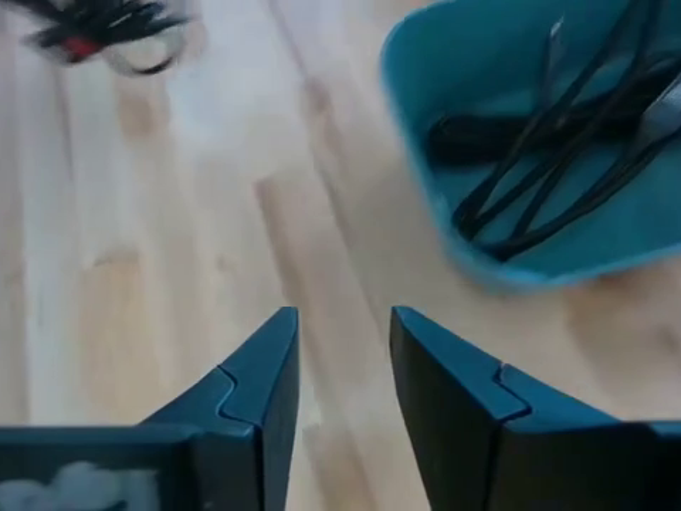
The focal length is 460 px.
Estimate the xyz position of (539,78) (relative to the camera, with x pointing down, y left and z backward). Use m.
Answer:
(-0.102, -0.115, -0.272)

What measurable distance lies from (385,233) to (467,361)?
197 millimetres

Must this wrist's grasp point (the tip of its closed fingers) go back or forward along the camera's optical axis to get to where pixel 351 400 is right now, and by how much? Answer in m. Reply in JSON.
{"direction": "forward", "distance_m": 0.135}

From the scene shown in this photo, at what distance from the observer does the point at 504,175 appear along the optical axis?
0.262 metres

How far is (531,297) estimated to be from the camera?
9.71 inches

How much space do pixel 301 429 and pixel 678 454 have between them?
0.226 metres

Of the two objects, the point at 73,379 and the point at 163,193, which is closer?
the point at 73,379

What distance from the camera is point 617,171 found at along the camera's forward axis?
0.249 metres

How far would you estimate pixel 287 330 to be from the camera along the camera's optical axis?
0.089 metres

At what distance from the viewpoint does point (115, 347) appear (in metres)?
0.280

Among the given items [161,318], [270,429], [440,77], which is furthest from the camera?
[161,318]

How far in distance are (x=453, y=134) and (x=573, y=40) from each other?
0.078 m

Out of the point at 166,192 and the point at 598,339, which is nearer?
the point at 598,339

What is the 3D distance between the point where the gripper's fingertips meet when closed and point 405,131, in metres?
0.121

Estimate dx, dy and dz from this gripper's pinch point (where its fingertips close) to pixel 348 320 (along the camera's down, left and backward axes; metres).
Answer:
(0.018, 0.000, -0.150)

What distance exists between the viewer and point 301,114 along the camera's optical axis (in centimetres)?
31.4

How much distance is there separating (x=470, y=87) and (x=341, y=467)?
22.0 centimetres

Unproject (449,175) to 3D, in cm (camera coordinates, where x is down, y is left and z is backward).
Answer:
(-4.7, -6.3, -27.3)

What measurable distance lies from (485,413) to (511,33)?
0.777 ft

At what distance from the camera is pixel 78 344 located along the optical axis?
0.285 metres

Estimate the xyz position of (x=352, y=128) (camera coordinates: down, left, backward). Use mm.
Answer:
(-83, -7, -302)

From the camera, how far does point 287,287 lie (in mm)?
273

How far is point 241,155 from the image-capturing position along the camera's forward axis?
31.1cm

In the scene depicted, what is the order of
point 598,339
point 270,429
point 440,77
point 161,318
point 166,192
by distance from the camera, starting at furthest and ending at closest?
point 166,192 > point 161,318 > point 440,77 > point 598,339 > point 270,429

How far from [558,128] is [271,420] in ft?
0.822

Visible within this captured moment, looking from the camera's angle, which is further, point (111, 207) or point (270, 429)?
point (111, 207)

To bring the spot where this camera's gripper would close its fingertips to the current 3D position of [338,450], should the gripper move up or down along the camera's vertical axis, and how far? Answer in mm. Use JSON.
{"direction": "down", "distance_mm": 82}
